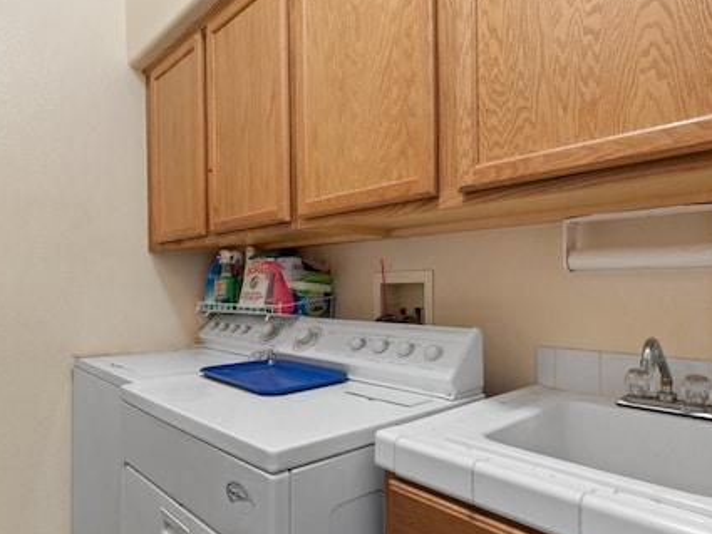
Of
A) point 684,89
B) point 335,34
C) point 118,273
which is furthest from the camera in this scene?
point 118,273

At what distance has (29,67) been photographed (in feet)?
6.15

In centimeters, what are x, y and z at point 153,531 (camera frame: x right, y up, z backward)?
(-51, -66, -116)

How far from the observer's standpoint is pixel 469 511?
78 cm

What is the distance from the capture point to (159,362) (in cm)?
180

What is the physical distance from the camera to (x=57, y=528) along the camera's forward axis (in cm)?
183

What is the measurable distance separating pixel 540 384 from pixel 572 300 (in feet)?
0.78

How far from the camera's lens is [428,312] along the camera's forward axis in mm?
1574

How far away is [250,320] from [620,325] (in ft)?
4.32

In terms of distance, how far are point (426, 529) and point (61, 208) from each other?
1840 millimetres

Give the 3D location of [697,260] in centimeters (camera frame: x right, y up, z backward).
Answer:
(70, 1, -105)

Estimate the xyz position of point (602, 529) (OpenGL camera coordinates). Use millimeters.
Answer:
(321, -345, -640)

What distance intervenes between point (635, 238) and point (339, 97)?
2.61 ft

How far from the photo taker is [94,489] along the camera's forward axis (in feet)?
5.46

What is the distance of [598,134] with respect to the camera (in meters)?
0.85

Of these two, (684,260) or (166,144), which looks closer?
(684,260)

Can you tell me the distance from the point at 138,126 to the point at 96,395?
118cm

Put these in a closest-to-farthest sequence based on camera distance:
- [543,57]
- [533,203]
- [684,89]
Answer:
[684,89]
[543,57]
[533,203]

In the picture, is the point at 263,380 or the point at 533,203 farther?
the point at 263,380

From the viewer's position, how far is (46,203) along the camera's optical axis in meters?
1.88

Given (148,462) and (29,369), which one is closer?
(148,462)

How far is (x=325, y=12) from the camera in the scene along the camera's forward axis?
1.31 meters

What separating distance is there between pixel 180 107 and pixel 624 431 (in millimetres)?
1836
